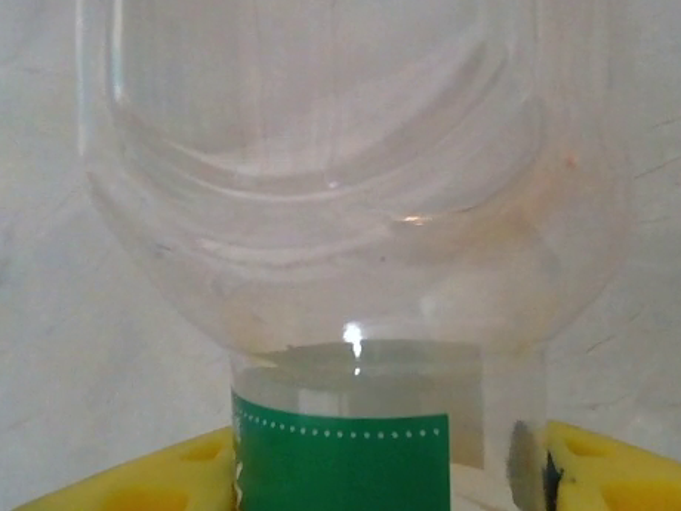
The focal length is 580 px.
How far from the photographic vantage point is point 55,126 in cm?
24.3

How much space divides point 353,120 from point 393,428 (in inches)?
5.09

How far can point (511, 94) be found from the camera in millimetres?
153

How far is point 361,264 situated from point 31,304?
152 mm

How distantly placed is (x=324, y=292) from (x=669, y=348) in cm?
9.4

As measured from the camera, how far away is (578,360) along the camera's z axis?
145mm

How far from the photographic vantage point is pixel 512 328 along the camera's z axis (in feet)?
0.50

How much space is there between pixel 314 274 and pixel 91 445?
0.12 m

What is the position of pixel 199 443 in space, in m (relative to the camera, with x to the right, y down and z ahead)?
(-0.020, 0.026, 0.084)

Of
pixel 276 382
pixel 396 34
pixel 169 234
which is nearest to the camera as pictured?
pixel 276 382

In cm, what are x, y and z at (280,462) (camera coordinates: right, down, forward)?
(-0.6, 2.3, 6.5)

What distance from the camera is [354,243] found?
0.561 ft

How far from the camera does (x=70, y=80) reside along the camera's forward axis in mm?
240

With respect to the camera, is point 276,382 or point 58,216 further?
point 58,216

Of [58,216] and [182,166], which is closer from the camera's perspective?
[182,166]

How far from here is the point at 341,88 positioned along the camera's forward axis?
0.18 metres

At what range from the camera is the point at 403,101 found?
168 mm

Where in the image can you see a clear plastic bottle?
[361,172]
